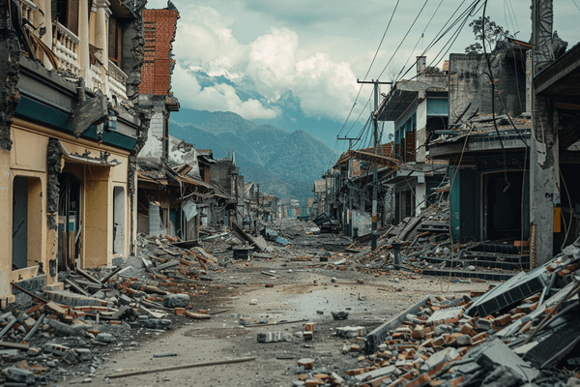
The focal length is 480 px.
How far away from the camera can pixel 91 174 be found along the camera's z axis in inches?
497

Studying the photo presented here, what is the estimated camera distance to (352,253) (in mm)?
25828

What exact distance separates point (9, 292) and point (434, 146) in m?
14.3

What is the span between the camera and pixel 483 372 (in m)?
4.48

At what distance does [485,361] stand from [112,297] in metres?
7.44

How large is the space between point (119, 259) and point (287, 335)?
7.73 m

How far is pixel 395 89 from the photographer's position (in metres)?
25.6

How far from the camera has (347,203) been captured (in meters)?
49.2

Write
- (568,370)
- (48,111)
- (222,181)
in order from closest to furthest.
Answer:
(568,370) < (48,111) < (222,181)

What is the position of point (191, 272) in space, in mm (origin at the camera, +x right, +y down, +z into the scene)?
(-3102, 2491, 15086)

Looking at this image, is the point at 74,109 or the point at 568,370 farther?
the point at 74,109

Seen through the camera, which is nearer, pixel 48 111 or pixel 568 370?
pixel 568 370

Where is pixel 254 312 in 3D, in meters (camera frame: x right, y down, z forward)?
(-0.73, 2.46, 9.85)

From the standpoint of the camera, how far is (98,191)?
12688 millimetres

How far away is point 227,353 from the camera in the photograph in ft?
22.2

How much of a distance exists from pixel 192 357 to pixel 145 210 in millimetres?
15471

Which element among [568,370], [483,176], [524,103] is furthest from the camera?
[524,103]

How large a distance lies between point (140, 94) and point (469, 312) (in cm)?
2051

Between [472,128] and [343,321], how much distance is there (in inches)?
427

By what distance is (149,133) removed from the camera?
23.4 m

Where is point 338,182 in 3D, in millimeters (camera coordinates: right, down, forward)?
(6151, -1401, 60125)

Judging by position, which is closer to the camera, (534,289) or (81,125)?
(534,289)

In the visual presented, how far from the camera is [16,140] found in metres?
8.01
